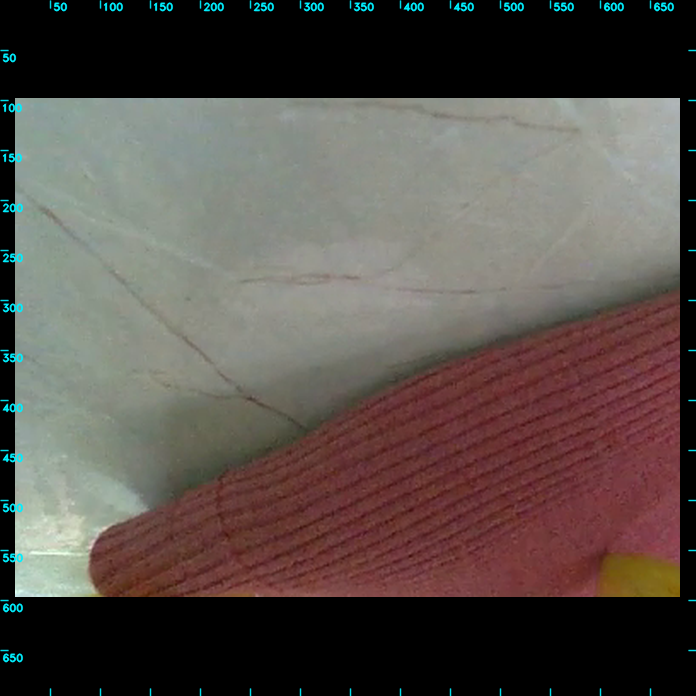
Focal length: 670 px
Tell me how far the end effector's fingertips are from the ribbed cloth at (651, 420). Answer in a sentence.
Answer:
From the fingertips, the distance to the ribbed cloth at (651, 420) comes to 4 centimetres.
